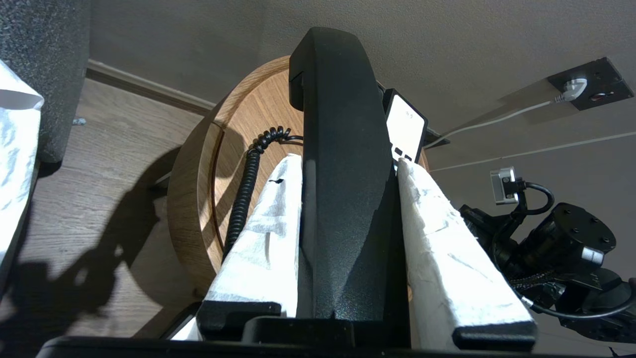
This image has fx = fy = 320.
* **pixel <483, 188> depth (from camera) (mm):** 1086
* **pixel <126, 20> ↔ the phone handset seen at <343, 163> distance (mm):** 627
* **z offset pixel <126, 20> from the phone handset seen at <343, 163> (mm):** 447
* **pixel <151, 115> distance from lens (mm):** 836
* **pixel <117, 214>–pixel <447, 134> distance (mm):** 874
